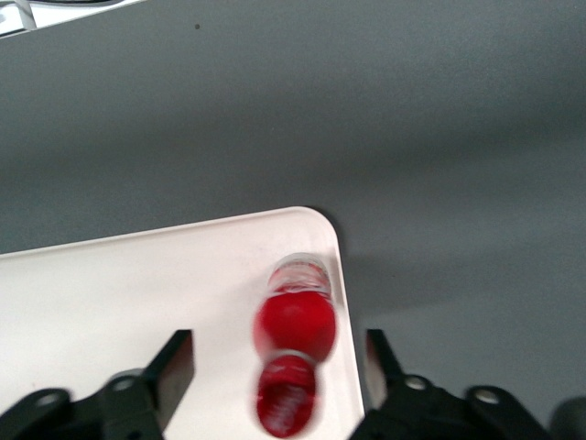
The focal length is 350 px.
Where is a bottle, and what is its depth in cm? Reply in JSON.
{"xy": [294, 329], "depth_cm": 15.9}
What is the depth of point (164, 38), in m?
0.303
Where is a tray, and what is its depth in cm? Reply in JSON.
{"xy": [90, 309], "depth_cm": 32.2}
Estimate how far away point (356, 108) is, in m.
0.301
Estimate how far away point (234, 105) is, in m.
0.305
